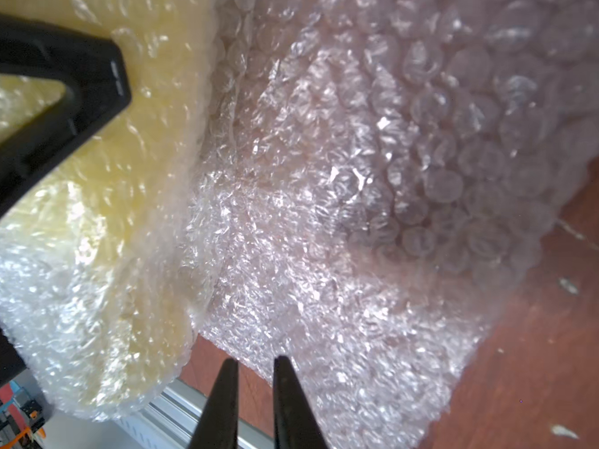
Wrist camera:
extra camera distance the spot at 561,402 compared to the spot at 554,203 = 25 mm
the spot at 212,363 vs the spot at 222,120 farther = the spot at 212,363
the spot at 316,333 distance from viewpoint = 146 mm
more remote of the spot at 162,58 and the spot at 389,416 = the spot at 389,416
